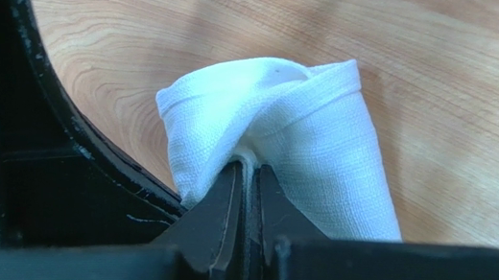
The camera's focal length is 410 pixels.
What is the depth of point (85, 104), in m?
0.20
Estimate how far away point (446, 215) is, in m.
0.13
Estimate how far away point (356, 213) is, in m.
0.13
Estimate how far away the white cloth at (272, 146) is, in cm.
14.1
